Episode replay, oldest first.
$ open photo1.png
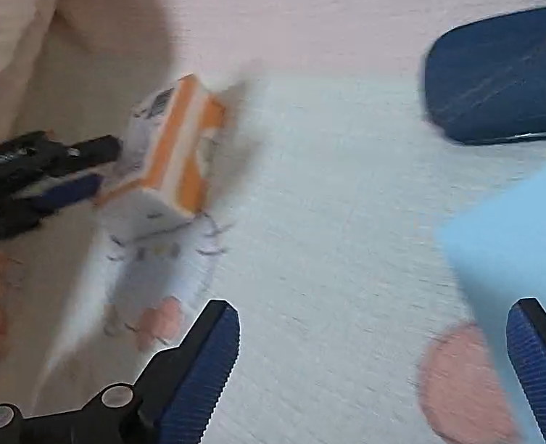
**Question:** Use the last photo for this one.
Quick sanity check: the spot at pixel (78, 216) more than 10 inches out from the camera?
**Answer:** Yep

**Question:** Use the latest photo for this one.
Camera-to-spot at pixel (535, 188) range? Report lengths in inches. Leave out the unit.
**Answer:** 6

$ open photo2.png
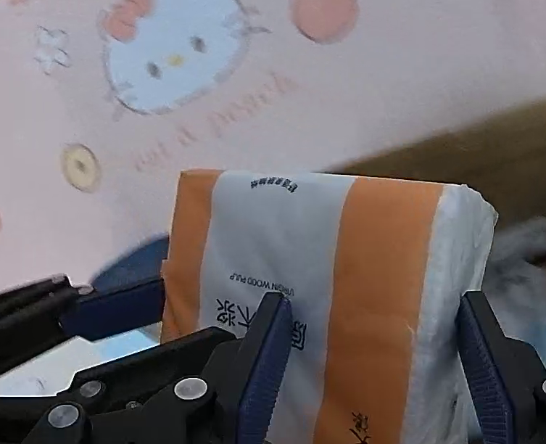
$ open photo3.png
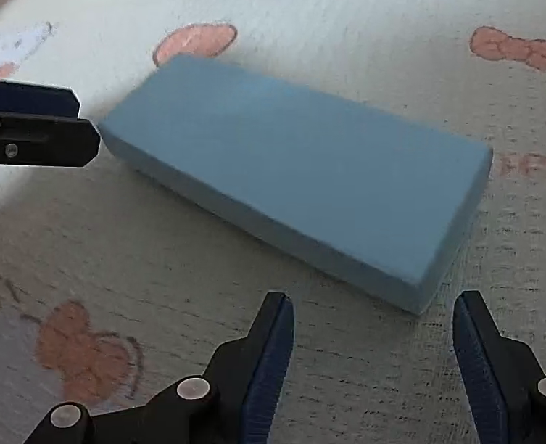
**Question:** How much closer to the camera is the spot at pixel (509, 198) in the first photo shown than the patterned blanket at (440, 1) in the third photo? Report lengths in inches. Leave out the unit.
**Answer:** 4

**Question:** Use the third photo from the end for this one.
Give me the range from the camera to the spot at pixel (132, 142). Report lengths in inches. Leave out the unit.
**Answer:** 12

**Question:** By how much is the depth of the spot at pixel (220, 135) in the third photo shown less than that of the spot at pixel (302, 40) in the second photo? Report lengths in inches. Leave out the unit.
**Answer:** 12

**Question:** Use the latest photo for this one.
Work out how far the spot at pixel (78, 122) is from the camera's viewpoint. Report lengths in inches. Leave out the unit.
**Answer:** 6

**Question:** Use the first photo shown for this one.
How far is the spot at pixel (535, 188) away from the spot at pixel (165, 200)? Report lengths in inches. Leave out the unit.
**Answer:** 9

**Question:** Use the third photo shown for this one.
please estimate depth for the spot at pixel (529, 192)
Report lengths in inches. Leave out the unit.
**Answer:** 6

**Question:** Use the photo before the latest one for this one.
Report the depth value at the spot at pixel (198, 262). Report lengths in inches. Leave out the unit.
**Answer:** 6

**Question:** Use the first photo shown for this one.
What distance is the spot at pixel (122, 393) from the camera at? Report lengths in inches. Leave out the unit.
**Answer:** 3

